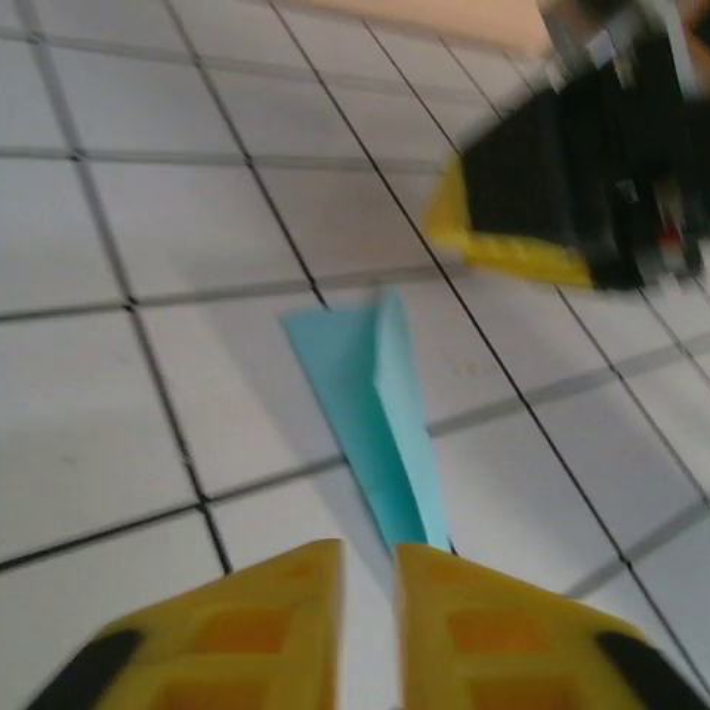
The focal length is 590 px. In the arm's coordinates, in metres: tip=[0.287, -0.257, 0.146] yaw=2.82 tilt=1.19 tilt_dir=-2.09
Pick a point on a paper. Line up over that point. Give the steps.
Paper: at (355, 354)
Going straight down, the gripper lands at: (182, 701)
Offset right in the image: about 0.059 m
Offset up in the image: about 0.165 m
Image right, in the arm's axes = (cos(yaw), sin(yaw)) = (cos(2.82), sin(2.82)) = (-0.949, 0.316)
Image up, in the arm's axes = (-sin(yaw), cos(yaw)) = (-0.316, -0.949)
Move = offset right * image right + offset up * image up = 0.059 * (-0.949, 0.316) + 0.165 * (-0.316, -0.949) = (-0.108, -0.138) m
New position = tip + move = (0.287, -0.257) + (-0.108, -0.138) = (0.179, -0.395) m
Length of the move = sqrt((-0.108)^2 + (-0.138)^2) = 0.175 m
Already lined up (within 0.02 m)? 0.175 >= 0.02, so no
